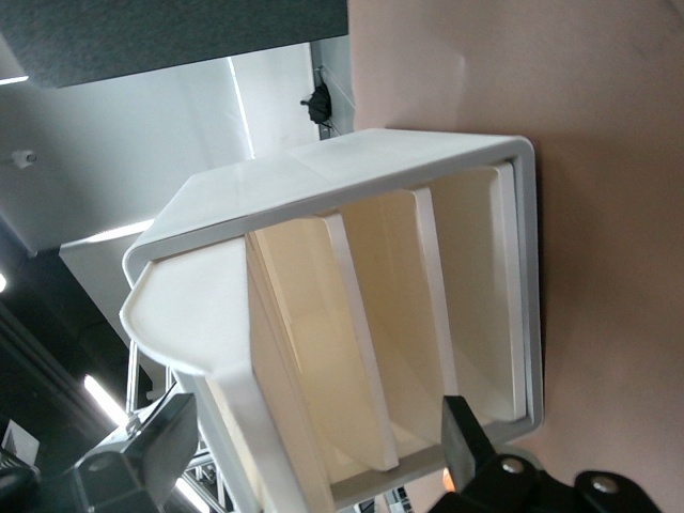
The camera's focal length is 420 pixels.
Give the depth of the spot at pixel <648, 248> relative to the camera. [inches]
9.3 inches
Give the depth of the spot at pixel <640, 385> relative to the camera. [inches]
10.5 inches
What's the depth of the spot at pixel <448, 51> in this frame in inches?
15.3 inches
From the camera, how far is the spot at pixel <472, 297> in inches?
15.2 inches
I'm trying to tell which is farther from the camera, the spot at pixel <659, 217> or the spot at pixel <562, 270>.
the spot at pixel <562, 270>
